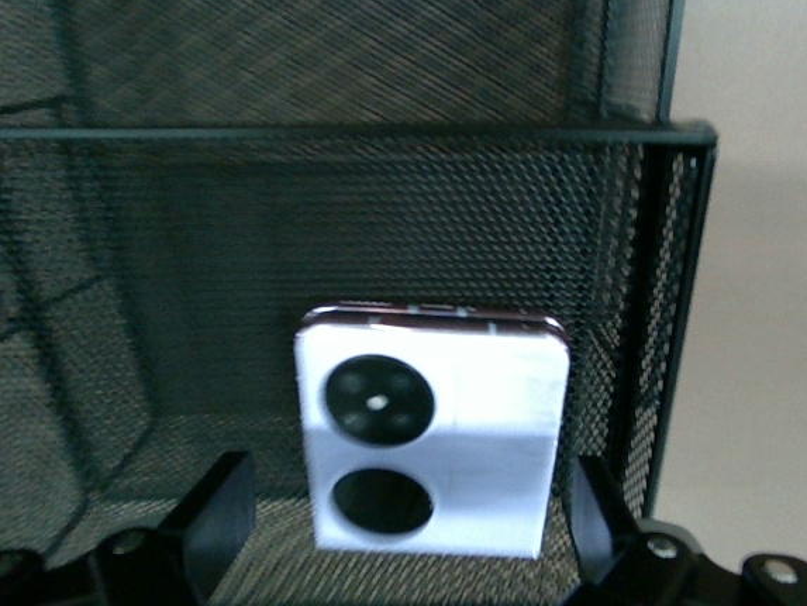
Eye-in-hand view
Along where the gripper points, the separation between its tips and the squarish lilac-white phone at x=434, y=437 is 0.01 meters.
